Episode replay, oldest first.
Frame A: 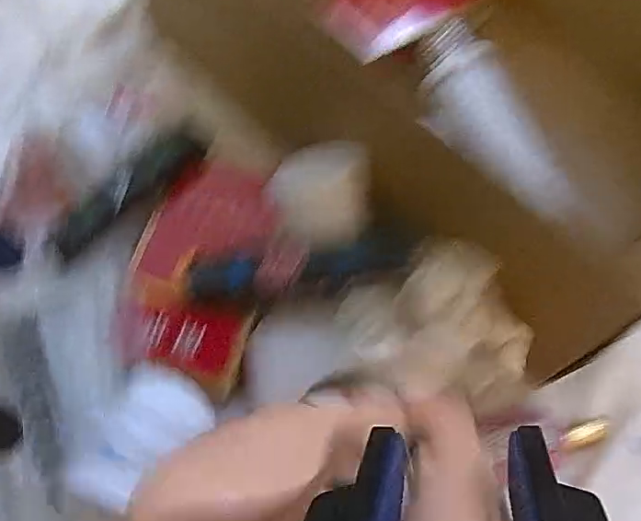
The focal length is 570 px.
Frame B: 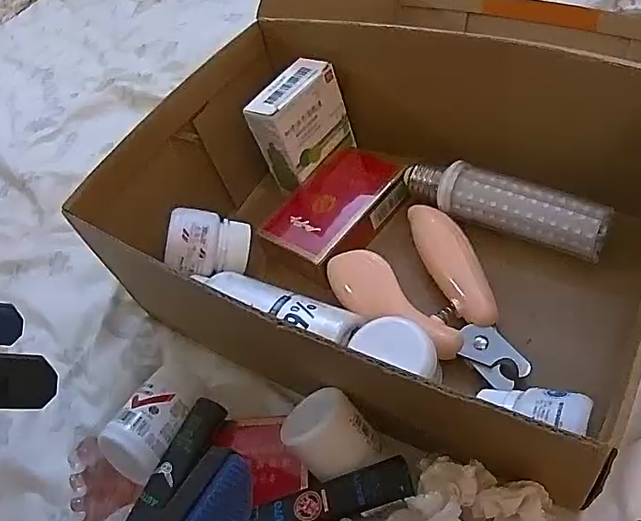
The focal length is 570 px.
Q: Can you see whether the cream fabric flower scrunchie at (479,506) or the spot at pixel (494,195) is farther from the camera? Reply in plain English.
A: The spot at pixel (494,195) is farther.
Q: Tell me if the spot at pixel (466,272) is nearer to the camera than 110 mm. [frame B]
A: no
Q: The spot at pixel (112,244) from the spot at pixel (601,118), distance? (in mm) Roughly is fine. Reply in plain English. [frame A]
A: Estimated: 247 mm.
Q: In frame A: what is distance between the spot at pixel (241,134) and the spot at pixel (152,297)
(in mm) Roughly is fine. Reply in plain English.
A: approx 87 mm
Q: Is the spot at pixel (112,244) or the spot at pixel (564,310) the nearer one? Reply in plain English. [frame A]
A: Pretty sure it's the spot at pixel (564,310).
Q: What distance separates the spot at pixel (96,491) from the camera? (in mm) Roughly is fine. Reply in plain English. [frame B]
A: Roughly 255 mm.
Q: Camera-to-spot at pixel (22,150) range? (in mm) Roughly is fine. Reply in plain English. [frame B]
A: Close to 458 mm.
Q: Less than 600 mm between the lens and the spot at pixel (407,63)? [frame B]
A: yes
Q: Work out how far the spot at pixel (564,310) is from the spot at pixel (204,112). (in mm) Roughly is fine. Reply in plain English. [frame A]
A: roughly 185 mm
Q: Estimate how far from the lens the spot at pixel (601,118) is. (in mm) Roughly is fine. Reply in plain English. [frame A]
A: Somewhere near 265 mm.
